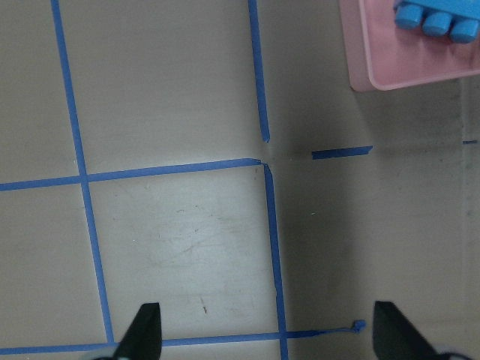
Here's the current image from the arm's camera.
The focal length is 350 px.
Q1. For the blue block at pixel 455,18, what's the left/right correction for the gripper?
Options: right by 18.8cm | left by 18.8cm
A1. right by 18.8cm

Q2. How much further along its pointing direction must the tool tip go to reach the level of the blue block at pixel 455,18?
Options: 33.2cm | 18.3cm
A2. 18.3cm

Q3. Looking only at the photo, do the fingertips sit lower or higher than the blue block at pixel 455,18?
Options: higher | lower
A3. lower

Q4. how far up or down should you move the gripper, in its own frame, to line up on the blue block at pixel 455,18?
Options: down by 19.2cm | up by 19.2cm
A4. up by 19.2cm

